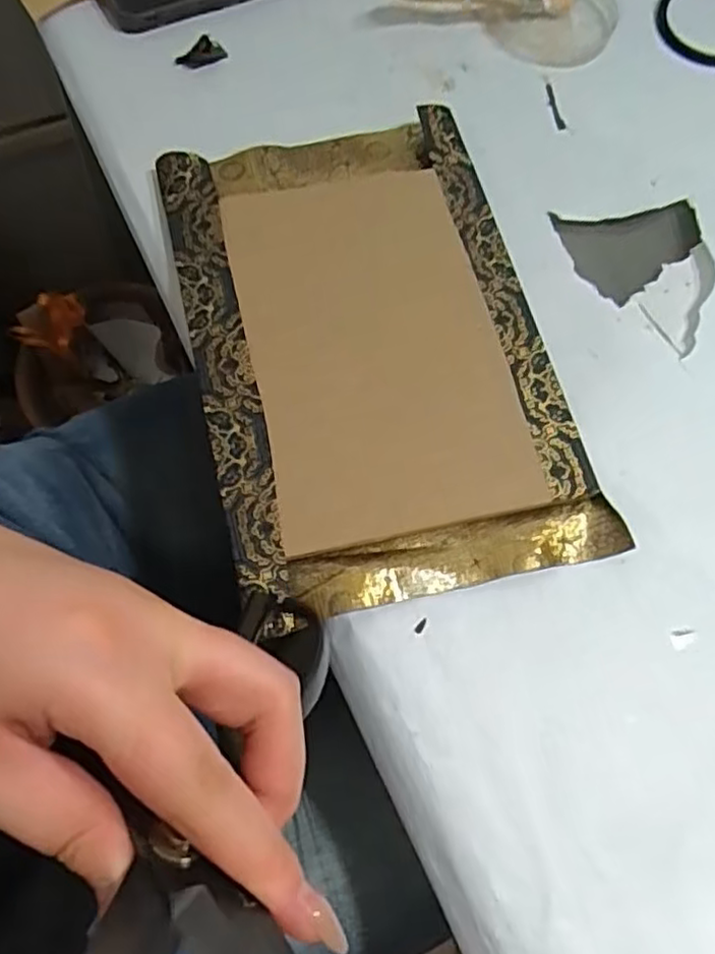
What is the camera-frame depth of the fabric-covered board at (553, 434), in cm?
39.1
